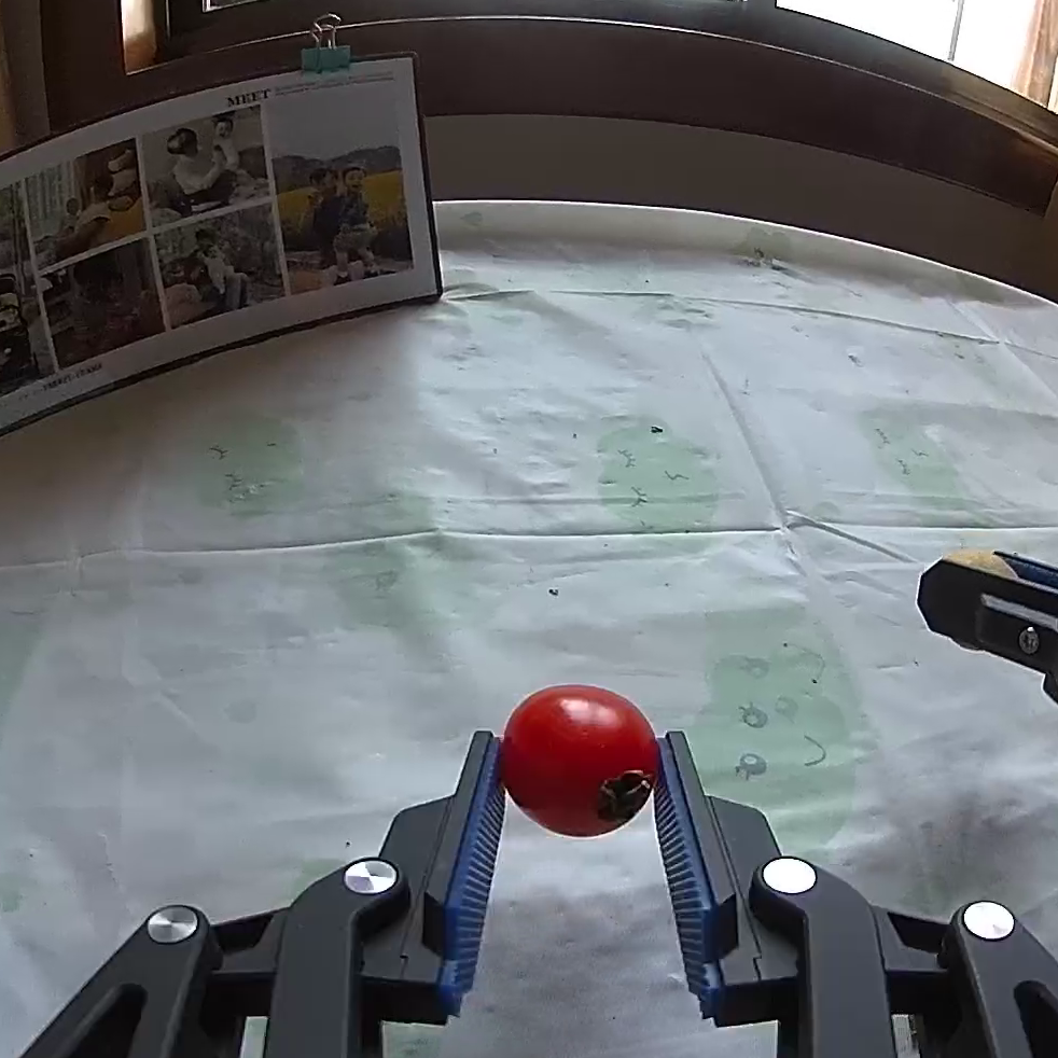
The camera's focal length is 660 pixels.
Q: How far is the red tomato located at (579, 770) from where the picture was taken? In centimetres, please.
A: roughly 10.8 centimetres
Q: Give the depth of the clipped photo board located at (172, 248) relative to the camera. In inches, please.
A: roughly 9.8 inches
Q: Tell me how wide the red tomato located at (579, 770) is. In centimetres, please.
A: roughly 2.7 centimetres
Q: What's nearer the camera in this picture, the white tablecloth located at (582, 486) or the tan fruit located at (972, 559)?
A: the tan fruit
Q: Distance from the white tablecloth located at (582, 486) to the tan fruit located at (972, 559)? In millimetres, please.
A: roughly 132 millimetres
